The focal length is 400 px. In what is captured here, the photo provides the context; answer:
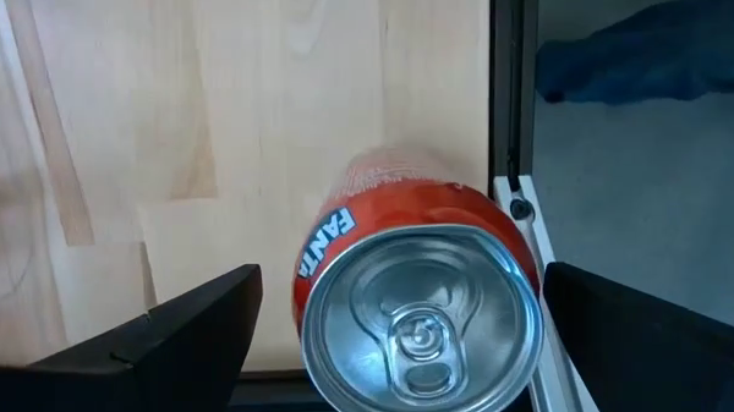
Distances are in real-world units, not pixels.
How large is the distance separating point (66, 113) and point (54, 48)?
30 millimetres

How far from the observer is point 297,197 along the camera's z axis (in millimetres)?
206

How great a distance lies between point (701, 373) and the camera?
0.06 m

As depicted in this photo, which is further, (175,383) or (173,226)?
(173,226)

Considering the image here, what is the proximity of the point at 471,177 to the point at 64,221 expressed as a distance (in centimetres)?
21.8

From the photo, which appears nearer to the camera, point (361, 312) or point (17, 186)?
point (361, 312)

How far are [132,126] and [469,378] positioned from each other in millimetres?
196

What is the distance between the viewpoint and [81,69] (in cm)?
19.4

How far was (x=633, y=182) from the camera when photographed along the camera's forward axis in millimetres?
1046

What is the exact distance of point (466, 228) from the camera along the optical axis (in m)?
0.09

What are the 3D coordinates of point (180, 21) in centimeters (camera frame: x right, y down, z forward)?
(-8.8, -8.7, 18.8)

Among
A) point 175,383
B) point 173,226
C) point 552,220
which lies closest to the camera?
point 175,383

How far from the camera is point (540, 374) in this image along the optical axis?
156 mm

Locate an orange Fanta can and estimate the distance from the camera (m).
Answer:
(418, 320), 0.089 m

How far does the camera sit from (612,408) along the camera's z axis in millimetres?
81

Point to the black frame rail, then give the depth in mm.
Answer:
(510, 100), 195 mm

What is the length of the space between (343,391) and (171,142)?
163 mm

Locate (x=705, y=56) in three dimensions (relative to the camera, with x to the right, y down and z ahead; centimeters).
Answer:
(41.3, -18.2, 47.8)

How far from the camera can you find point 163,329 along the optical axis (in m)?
0.07
